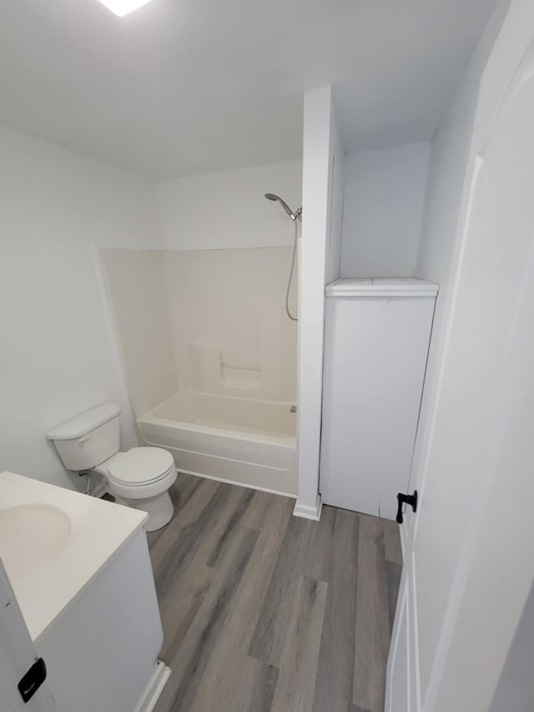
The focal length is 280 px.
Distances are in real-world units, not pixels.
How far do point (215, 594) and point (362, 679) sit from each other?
0.71 metres

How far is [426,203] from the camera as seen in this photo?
5.81 ft

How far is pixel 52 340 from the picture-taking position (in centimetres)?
165

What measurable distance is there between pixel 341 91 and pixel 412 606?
1921 mm

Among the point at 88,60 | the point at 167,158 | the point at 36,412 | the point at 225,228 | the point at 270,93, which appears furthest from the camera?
the point at 225,228

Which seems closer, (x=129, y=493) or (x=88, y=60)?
(x=88, y=60)

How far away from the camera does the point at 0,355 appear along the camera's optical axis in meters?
1.41

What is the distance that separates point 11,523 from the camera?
1044 millimetres

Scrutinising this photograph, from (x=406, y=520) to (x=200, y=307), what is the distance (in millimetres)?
2242

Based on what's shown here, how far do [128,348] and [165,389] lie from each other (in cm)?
61

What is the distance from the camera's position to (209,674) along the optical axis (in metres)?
1.13

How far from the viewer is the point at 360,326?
151 cm

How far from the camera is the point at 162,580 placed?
148cm

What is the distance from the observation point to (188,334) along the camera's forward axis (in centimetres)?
274

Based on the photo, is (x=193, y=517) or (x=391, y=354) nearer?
(x=391, y=354)

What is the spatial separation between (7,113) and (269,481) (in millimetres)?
2473

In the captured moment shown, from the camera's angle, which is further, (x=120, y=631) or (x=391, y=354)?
(x=391, y=354)

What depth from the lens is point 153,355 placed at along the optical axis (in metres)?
2.49

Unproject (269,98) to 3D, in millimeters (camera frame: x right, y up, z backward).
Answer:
(13, 1180, -1281)

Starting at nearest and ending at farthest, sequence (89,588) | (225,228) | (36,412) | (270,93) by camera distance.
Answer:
(89,588) < (270,93) < (36,412) < (225,228)

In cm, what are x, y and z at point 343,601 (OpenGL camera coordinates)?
(37, -119, -136)

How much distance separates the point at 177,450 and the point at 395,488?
1.59 m

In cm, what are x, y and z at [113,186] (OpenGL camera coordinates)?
(-109, 121, -199)
